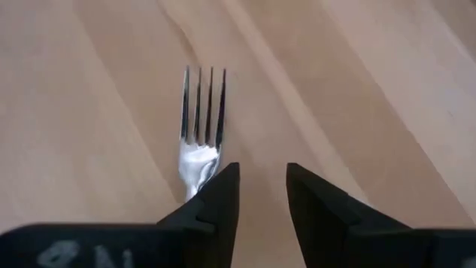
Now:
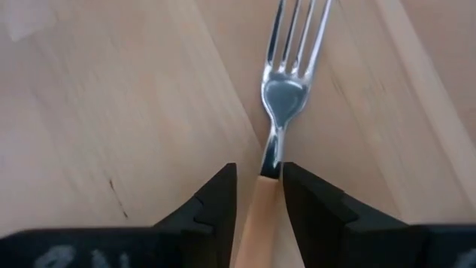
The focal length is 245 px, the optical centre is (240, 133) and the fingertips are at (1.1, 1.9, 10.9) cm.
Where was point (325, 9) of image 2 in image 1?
[224, 88]
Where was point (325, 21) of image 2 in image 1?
[226, 98]
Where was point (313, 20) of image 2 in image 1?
[215, 99]
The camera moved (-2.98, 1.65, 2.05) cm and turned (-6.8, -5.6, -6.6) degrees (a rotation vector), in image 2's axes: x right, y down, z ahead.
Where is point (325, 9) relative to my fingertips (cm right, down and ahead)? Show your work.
Same point in image 1: (224, 88)
Lens distortion: small
Without the rotation = (224, 88) rotated by (6.8, 5.6, 6.6) degrees = (255, 57)
Shift in x = 255 - 325 = -70 px
Pixels from centre = 255 - 240 = 15 px
Depth = (focal length × move right - pixels from centre × move ahead) / shift = (245 × (-2.98) - 15 × 2.05) / (-70) = (-730.1 - 30.75) / (-70) = -760.85 / (-70) = 10.9 cm
Right of the camera = (x - centre x) × depth / focal length = (325 - 240) × 10.9 / 245 = 3.8 cm
Down from the camera = (y - centre y) × depth / focal length = (9 - 133) × 10.9 / 245 = -5.5 cm
Offset = (right, down, depth) - fingertips = (3.8, -5.5, 10.9) - (1.1, 1.9, 10.9) = (2.7, -7.4, 0.0) cm
Would the fingertips close on that exact spot? no
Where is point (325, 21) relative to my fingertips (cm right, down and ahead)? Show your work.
Same point in image 1: (226, 98)
Lens distortion: small
Without the rotation = (226, 98) rotated by (6.8, 5.6, 6.6) degrees = (256, 68)
Shift in x = 256 - 325 = -69 px
Pixels from centre = 256 - 240 = 16 px
Depth = (focal length × move right - pixels from centre × move ahead) / shift = (245 × (-2.98) - 16 × 2.05) / (-69) = (-730.1 - 32.8) / (-69) = -762.9 / (-69) = 11.1 cm
Right of the camera = (x - centre x) × depth / focal length = (325 - 240) × 11.1 / 245 = 3.9 cm
Down from the camera = (y - centre y) × depth / focal length = (21 - 133) × 11.1 / 245 = -5.1 cm
Offset = (right, down, depth) - fingertips = (3.9, -5.1, 11.1) - (1.1, 1.9, 10.9) = (2.8, -7.0, 0.2) cm
Would the fingertips close on that exact spot? no
